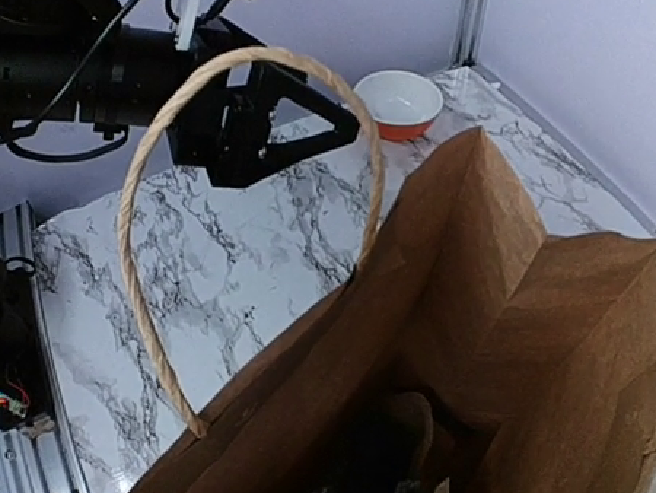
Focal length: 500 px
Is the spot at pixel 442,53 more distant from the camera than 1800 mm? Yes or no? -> No
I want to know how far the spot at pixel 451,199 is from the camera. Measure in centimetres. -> Roughly 22.2 cm from the viewpoint.
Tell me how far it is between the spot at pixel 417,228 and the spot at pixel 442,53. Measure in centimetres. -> Roughly 68.9 cm.
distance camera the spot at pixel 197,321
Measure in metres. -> That's 0.504 m.
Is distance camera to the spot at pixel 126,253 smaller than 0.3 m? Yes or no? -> Yes
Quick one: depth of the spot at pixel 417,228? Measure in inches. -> Estimated at 8.5 in.
